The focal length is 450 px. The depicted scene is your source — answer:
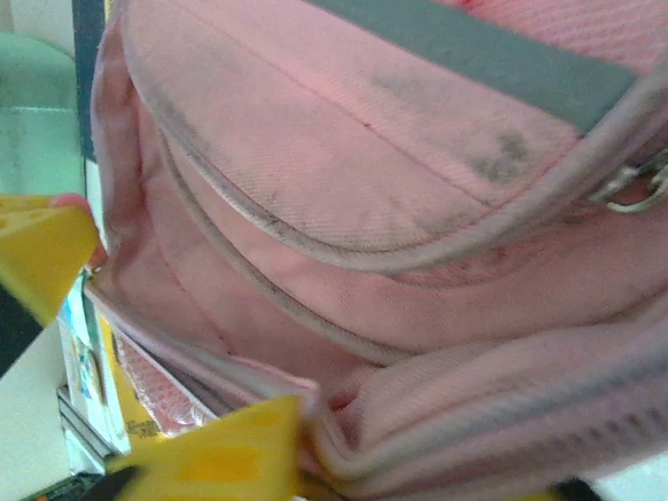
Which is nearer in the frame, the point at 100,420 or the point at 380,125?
the point at 380,125

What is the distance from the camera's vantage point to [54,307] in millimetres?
152

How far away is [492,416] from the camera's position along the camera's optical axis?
0.212 ft

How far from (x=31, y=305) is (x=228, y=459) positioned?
0.111 metres

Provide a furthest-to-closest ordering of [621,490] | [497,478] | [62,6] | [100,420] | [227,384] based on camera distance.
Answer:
[100,420] → [62,6] → [621,490] → [227,384] → [497,478]

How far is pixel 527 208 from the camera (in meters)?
0.080

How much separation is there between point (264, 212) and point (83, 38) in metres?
0.408

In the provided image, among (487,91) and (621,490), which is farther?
(621,490)

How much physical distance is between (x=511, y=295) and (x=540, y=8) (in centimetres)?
5.8

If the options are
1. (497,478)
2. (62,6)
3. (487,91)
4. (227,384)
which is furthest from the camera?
(62,6)

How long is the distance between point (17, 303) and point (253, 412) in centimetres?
10.6

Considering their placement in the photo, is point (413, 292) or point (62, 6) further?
point (62, 6)

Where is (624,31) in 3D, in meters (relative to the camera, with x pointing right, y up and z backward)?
(0.051, 0.038, -0.078)

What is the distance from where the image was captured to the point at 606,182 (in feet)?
0.254

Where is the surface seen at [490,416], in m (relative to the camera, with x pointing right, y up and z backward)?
(0.023, -0.024, -0.065)

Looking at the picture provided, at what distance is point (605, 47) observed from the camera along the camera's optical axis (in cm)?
8.0

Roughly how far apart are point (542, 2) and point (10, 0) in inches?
28.02

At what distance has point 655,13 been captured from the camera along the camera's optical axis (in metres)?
0.076

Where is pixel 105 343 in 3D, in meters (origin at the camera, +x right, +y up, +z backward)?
(-0.257, -0.104, -0.502)

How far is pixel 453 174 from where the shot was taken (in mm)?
88

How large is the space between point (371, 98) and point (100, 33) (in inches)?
14.75

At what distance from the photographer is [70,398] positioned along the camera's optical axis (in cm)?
68.0

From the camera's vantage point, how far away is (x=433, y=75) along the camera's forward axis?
0.094 meters
